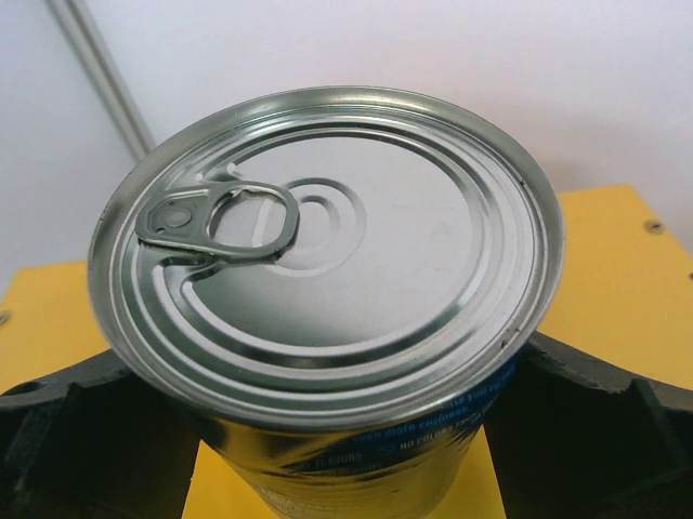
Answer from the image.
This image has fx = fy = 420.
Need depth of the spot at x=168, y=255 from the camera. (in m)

0.073 m

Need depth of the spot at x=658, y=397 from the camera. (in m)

0.067 m

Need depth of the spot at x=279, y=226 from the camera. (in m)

0.074 m

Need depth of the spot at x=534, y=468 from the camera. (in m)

0.096 m

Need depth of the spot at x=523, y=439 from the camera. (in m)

0.101 m

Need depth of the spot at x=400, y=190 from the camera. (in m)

0.077 m

